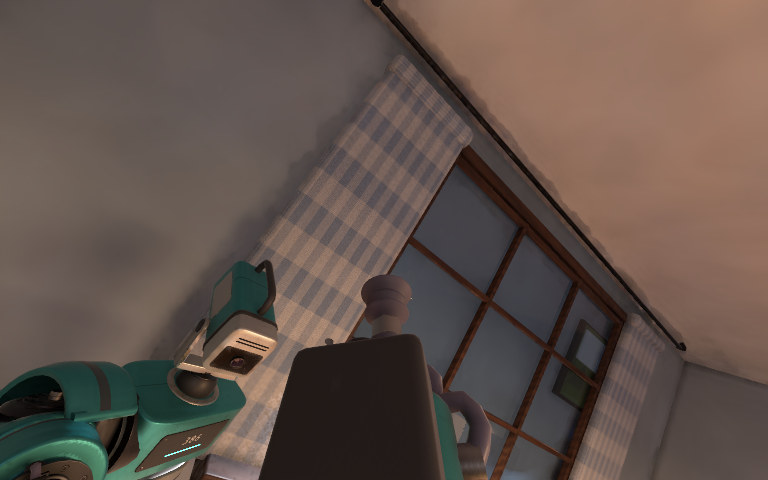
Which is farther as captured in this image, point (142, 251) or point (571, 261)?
point (571, 261)

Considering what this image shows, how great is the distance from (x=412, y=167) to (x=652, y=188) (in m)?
1.036

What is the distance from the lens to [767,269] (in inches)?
46.56

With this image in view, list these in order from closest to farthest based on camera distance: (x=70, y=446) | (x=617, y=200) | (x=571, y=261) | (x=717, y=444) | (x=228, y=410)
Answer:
(x=70, y=446) < (x=228, y=410) < (x=617, y=200) < (x=571, y=261) < (x=717, y=444)

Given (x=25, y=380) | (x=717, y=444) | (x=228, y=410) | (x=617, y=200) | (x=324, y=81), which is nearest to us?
(x=25, y=380)

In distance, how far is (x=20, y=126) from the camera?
72.9 centimetres

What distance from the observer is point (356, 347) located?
0.063 metres

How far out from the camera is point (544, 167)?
136.7cm

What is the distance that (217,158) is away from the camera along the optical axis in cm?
91.6

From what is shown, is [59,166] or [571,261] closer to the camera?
[59,166]

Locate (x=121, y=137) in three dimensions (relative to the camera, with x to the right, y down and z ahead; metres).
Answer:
(-0.793, -0.310, 0.814)

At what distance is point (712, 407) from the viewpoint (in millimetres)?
2119

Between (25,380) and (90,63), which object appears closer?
(25,380)

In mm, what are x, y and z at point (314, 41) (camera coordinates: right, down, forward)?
(-269, -769, 1043)

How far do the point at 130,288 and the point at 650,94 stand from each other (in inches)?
69.05

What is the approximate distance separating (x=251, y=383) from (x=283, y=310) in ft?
0.779

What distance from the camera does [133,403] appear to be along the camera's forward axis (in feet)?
1.229

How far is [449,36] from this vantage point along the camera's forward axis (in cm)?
106.1

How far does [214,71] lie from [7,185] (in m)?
0.635

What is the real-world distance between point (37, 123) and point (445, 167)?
1274mm

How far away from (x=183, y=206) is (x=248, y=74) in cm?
51.2

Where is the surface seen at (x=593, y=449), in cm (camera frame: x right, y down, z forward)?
(123.6, 123.6, 159.0)

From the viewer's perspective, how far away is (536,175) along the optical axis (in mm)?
1443
